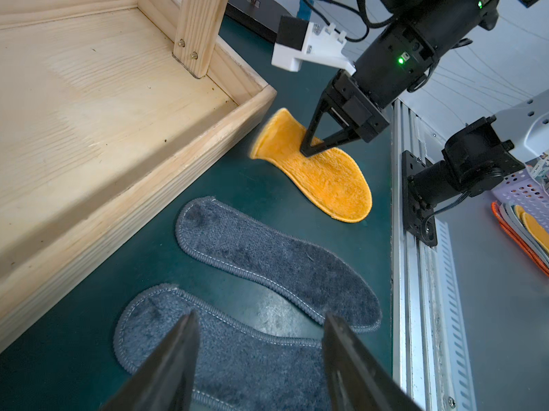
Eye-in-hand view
1. Looking at this photo, what's the depth of the surface at column 264, row 16?
a: 84 cm b: 23 cm c: 43 cm d: 12 cm
c
2. At what distance from the camera does the surface at column 200, row 264 appear?
a: 22 cm b: 15 cm
a
3. Judging from the image, how far is the surface at column 511, row 306 from the surface at column 375, row 261?
a: 349 cm b: 161 cm c: 34 cm d: 74 cm
c
4. Estimate depth: the surface at column 375, row 261.
a: 34 cm b: 57 cm
a
5. Distance of the surface at column 94, row 355 relative to the surface at column 200, row 264?
a: 39 cm b: 19 cm c: 9 cm d: 5 cm
c
